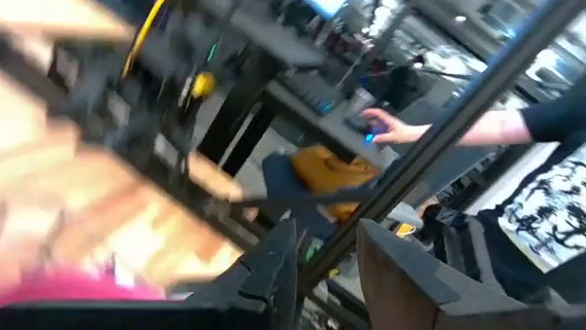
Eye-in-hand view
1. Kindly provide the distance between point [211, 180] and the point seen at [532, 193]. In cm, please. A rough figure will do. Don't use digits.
sixty-five centimetres
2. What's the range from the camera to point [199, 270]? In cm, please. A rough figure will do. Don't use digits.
fifty centimetres
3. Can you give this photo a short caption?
Tilted, blurry view of a cluttered workspace
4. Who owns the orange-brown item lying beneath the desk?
I can't tell who owns it from a photo.
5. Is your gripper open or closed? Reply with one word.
Open
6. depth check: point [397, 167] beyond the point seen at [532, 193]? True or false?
false
